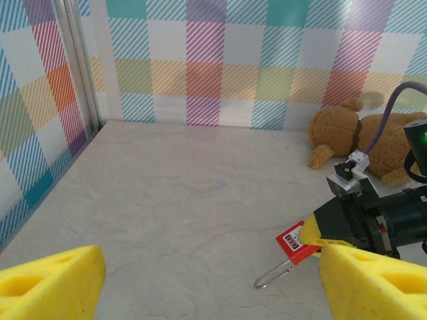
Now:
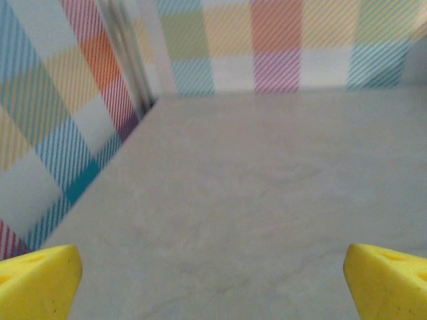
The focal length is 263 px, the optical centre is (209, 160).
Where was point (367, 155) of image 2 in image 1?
[256, 175]
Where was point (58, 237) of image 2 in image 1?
[30, 229]
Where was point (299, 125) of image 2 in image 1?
[216, 152]
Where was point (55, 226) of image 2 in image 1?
[16, 223]
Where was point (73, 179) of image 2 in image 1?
[32, 185]
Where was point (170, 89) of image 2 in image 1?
[117, 114]
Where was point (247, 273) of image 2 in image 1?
[177, 245]
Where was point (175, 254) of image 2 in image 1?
[129, 237]
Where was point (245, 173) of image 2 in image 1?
[177, 184]
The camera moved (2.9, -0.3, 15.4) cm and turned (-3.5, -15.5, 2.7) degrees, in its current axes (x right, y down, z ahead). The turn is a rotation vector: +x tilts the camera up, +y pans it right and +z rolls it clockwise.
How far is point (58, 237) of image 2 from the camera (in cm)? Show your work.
Same point in image 1: (30, 229)
Lens distortion: small
With the camera's turn undone = (30, 229) rotated by (3.5, 15.5, -2.7) degrees = (124, 210)
Parallax in x = 124 - 58 = 66 px
Pixels from centre = 124 - 209 = -85 px
Depth = (focal length * move right - pixels from centre * move ahead) / parallax = (263 * 2.9 - (-85) * 15.4) / 66 = (762.7 - (-1309)) / 66 = 2071.7 / 66 = 31.4 cm
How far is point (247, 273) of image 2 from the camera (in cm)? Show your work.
Same point in image 1: (177, 245)
Lens distortion: small
With the camera's turn undone = (177, 245) rotated by (3.5, 15.5, -2.7) degrees = (252, 228)
Parallax in y = 228 - 273 = -45 px
Pixels from centre = 228 - 160 = 68 px
Depth = (focal length * move down - pixels from centre * move ahead) / parallax = (263 * (-0.3) - 68 * 15.4) / (-45) = (-78.9 - 1047.2) / (-45) = -1126.1 / (-45) = 25.0 cm
